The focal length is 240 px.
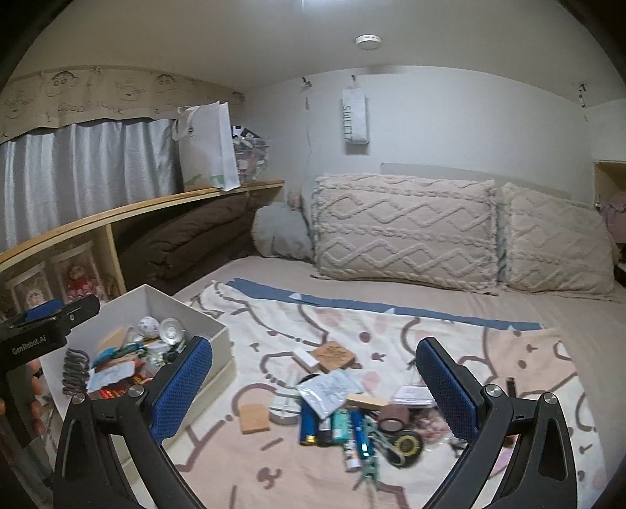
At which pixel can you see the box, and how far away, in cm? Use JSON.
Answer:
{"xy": [204, 321], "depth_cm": 38.5}

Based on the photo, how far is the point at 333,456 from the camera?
0.822 feet

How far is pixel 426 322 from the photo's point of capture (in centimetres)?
46.6

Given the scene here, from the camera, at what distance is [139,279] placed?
1.864 ft

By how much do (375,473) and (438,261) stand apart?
26.12 inches

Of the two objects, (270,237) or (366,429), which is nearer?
(366,429)

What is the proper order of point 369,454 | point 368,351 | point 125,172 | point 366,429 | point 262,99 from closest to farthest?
point 369,454, point 366,429, point 368,351, point 125,172, point 262,99

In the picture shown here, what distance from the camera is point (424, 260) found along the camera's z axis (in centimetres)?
72.9

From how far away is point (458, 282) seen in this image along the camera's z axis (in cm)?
69.9

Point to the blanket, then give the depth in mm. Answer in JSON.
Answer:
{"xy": [391, 325], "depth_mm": 488}

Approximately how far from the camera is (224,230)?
850mm

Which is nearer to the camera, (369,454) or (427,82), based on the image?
(369,454)

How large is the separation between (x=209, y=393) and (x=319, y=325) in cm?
28.2

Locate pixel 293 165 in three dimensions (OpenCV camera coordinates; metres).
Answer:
(-0.124, -0.597, 1.296)

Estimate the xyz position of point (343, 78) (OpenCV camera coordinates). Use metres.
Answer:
(0.152, -1.025, 0.995)

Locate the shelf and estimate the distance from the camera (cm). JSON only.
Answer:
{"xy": [137, 208], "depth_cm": 56.5}

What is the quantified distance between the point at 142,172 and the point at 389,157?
3.871 feet

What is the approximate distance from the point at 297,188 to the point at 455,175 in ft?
2.588

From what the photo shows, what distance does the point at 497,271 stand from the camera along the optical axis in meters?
0.669

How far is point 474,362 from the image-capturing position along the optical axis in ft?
1.226
